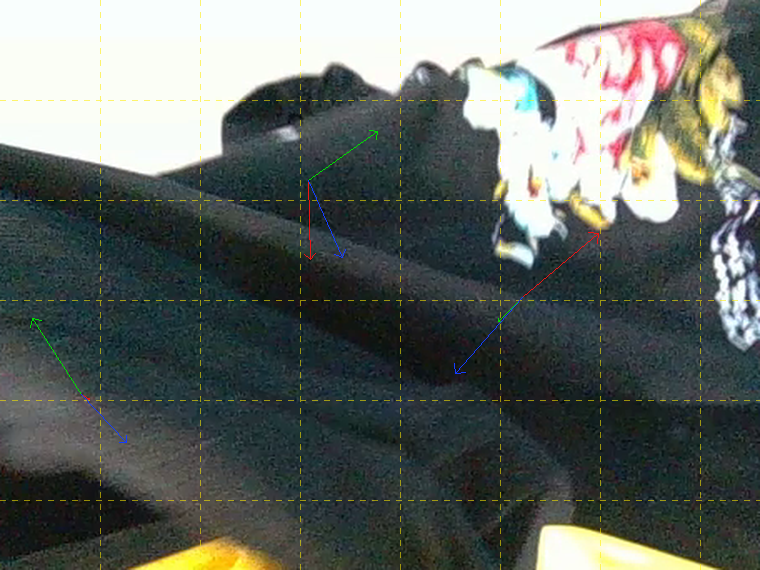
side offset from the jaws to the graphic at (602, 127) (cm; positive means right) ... +8
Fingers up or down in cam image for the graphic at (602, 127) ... up
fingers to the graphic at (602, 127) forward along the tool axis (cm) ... 21
